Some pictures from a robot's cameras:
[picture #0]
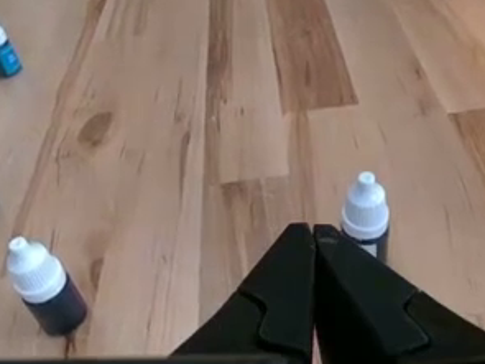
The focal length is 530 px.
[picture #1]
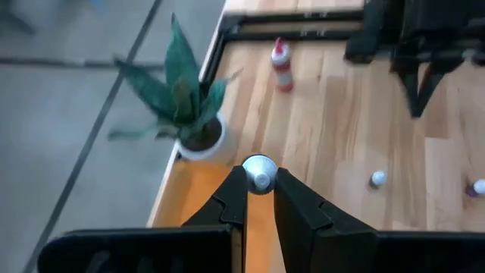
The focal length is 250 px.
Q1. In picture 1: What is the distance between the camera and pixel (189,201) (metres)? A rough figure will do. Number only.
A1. 0.46

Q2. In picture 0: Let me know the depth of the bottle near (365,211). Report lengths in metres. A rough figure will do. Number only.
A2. 0.20

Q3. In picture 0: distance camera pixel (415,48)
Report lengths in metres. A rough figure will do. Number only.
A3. 0.33

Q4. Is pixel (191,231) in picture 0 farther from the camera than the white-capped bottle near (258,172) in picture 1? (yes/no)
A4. Yes.

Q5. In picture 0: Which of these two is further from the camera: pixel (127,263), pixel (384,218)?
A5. pixel (127,263)

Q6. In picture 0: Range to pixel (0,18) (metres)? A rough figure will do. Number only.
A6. 0.45

